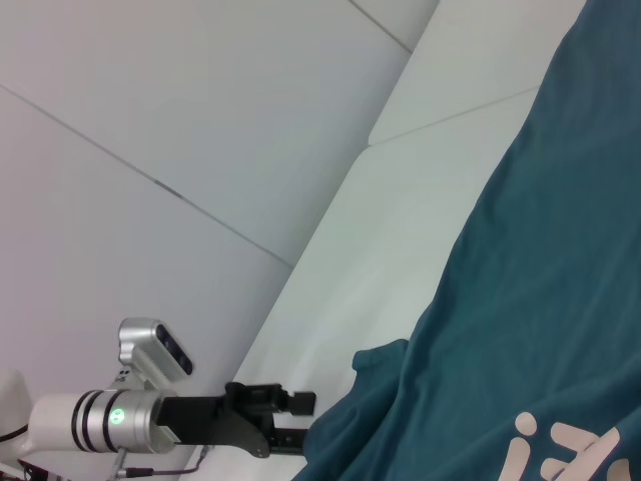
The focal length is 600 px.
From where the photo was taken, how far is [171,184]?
2.953 ft

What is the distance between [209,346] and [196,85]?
39.4 centimetres

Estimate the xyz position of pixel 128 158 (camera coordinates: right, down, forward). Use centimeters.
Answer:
(-28.4, -12.2, 87.9)

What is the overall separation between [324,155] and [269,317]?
0.283 meters

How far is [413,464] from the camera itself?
42.0 centimetres

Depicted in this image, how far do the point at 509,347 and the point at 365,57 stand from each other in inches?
28.40

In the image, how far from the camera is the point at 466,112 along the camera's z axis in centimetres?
70.9

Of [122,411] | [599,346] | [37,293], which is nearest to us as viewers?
[599,346]

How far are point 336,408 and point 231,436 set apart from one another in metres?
0.104

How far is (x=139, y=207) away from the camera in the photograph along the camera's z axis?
0.884m

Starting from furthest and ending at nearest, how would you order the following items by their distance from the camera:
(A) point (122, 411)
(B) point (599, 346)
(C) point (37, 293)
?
(C) point (37, 293) > (A) point (122, 411) > (B) point (599, 346)

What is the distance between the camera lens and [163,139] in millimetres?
897

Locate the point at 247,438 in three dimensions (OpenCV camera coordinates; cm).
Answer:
(-7.3, 18.2, 57.1)

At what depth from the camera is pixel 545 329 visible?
0.388m

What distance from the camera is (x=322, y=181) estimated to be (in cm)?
99.1

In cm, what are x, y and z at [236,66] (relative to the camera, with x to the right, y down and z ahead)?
(-13.7, -27.2, 93.7)

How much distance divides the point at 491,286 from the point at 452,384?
8.1 centimetres

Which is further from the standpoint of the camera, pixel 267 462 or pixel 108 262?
pixel 108 262

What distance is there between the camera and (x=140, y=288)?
0.885 metres

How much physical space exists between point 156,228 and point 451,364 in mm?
575

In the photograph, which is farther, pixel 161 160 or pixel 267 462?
pixel 161 160

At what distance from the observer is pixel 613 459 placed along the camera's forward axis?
0.290 m
